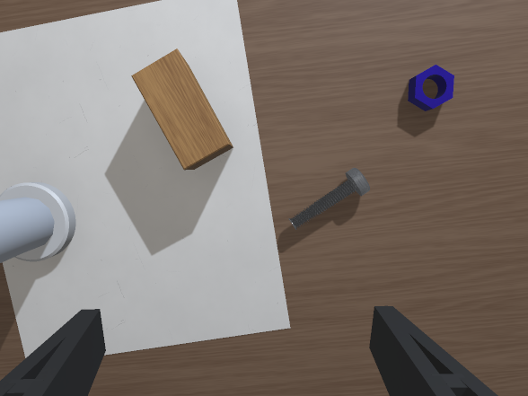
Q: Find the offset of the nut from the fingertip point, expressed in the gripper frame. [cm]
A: 22 centimetres to the right, 5 centimetres up and 36 centimetres forward.
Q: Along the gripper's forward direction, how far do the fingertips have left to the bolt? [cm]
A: About 33 centimetres.
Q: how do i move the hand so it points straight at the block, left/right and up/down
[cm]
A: 5 centimetres to the left and 3 centimetres up.
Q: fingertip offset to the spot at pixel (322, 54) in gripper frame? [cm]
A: 9 centimetres to the right, 8 centimetres up and 38 centimetres forward.
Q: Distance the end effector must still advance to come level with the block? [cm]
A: About 31 centimetres.
